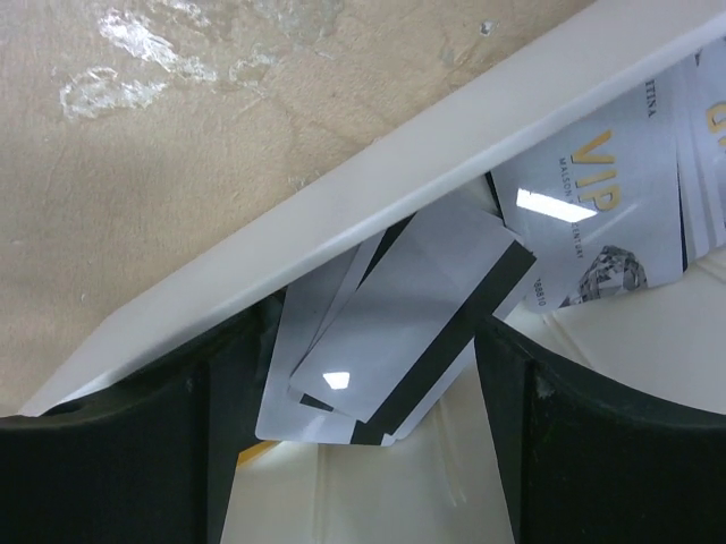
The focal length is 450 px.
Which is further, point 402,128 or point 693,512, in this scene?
point 402,128

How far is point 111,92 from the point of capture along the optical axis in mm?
137

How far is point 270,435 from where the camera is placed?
15.6 cm

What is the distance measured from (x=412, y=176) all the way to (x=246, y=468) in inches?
5.93

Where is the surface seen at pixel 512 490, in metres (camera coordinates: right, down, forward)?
(0.036, 0.054, 0.113)

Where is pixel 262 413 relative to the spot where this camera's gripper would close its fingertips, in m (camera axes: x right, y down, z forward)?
(-0.036, 0.030, 0.003)

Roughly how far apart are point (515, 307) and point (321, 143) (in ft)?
0.316

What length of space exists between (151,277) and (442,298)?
0.108 meters

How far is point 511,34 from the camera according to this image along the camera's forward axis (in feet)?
0.440

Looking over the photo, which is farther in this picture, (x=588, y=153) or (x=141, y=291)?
(x=141, y=291)

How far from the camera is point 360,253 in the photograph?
0.465 feet

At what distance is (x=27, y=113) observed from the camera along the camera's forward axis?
0.454 ft

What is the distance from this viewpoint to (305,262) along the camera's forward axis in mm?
89

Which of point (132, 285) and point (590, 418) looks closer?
point (590, 418)

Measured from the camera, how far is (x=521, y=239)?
0.153 m

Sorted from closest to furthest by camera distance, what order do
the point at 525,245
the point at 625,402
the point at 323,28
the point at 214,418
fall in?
the point at 625,402 → the point at 214,418 → the point at 323,28 → the point at 525,245

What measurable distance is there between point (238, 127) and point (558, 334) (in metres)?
0.138

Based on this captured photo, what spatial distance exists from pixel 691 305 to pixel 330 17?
15.2 centimetres

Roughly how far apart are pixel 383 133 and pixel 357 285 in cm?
5.1

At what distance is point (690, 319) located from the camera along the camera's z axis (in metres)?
0.150

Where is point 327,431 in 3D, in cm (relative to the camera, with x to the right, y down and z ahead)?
(-1.6, 5.6, 16.2)

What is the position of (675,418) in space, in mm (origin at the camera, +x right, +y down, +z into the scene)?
(45, 21, 65)

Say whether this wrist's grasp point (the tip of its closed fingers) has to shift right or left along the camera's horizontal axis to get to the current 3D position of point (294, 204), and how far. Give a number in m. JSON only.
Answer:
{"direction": "left", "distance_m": 0.022}

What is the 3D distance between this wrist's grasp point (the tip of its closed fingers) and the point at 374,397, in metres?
0.031

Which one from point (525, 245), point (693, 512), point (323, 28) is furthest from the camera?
point (525, 245)

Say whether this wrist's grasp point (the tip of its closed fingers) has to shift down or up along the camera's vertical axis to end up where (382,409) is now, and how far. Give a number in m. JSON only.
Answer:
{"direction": "down", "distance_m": 0.033}

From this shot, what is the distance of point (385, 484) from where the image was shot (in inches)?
6.43
